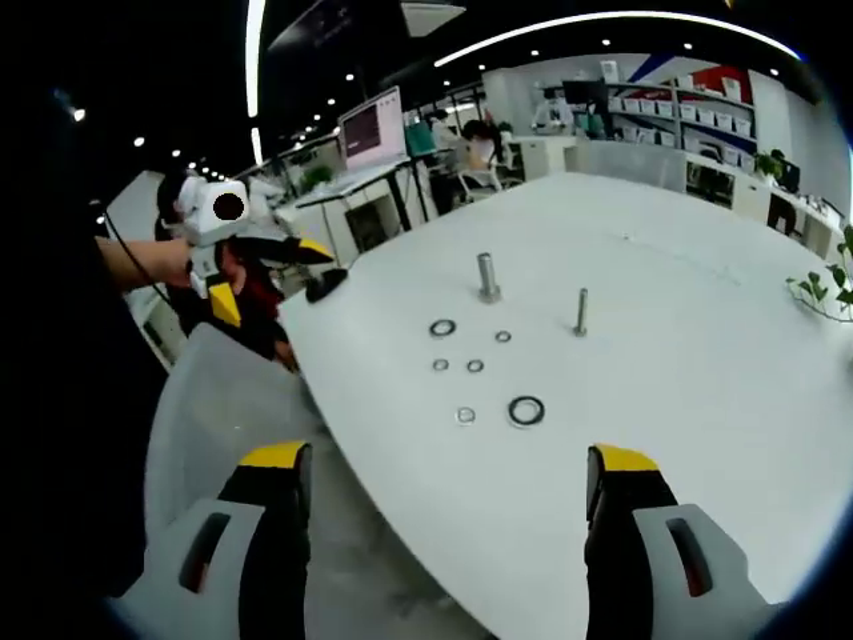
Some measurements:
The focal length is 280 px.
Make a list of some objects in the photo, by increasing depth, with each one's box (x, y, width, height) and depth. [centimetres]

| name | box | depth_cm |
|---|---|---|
| metal washer | [456, 407, 20, 18] | 25.1 |
| metal washer | [429, 319, 27, 18] | 35.9 |
| silver metal bolt | [477, 253, 24, 51] | 37.6 |
| laptop | [295, 87, 114, 120] | 72.7 |

